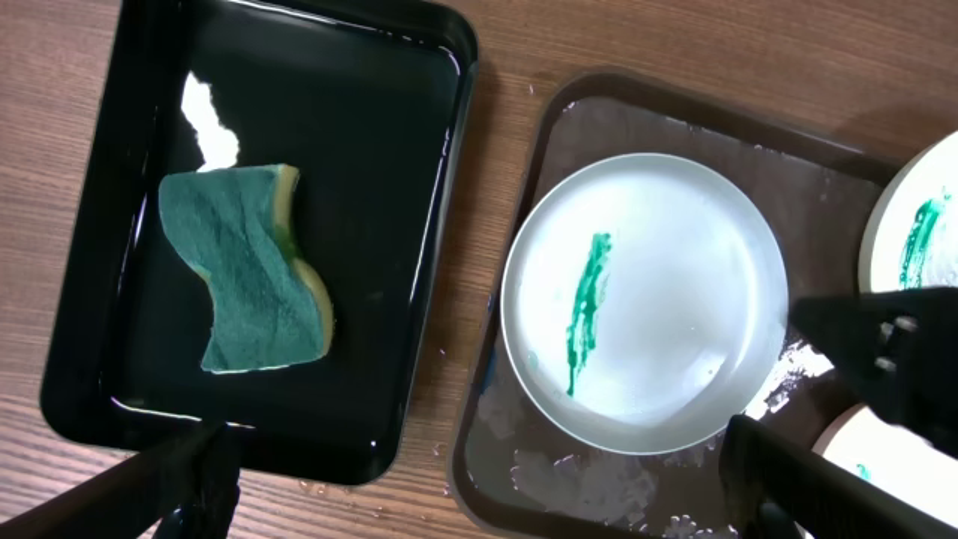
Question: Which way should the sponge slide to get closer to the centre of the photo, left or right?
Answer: Right

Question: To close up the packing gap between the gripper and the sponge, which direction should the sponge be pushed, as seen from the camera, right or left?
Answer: Right

